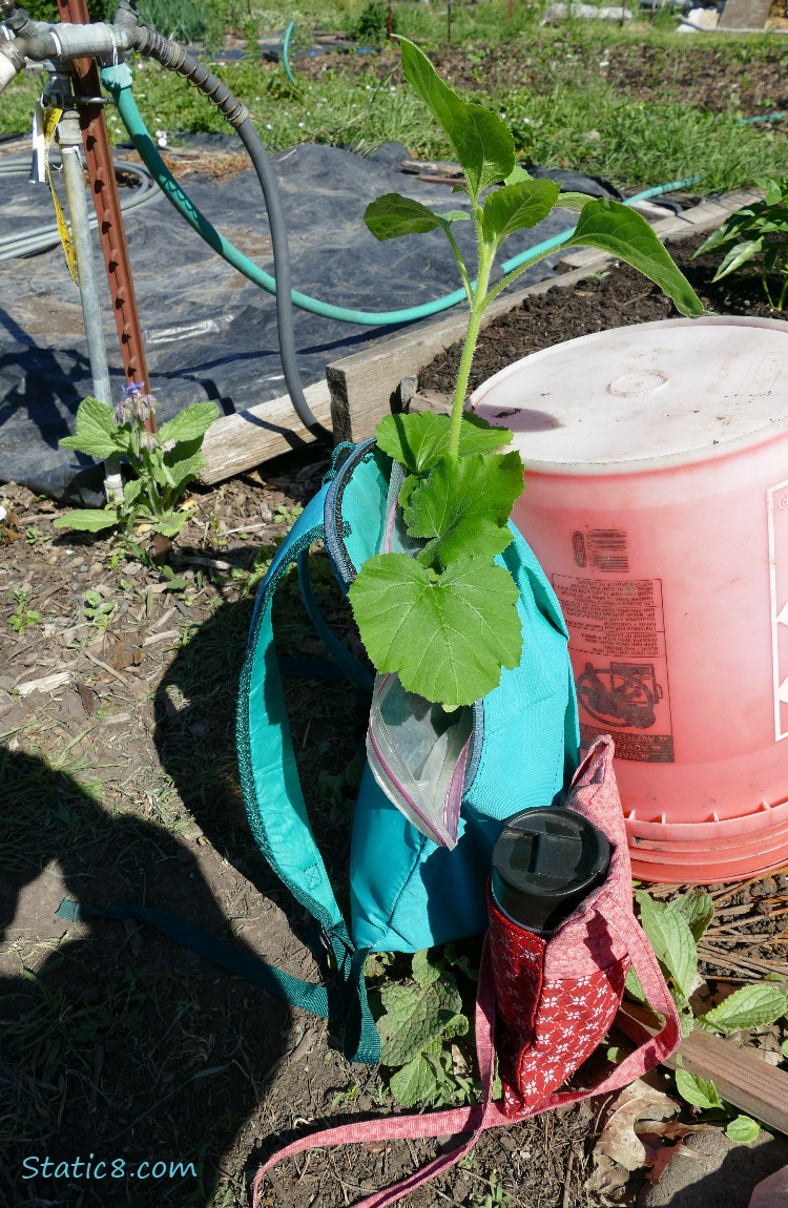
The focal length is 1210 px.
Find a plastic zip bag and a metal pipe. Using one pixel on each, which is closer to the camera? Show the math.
Plastic zip bag: pixel (417, 731), depth ~ 87.1 cm
Metal pipe: pixel (86, 276), depth ~ 134.1 cm
Depths: 87.1 < 134.1
Closer: plastic zip bag
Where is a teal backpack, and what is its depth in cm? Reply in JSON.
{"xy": [382, 832], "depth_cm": 90.0}
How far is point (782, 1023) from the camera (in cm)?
93.2
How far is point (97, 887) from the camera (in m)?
1.059
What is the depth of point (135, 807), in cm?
112.2
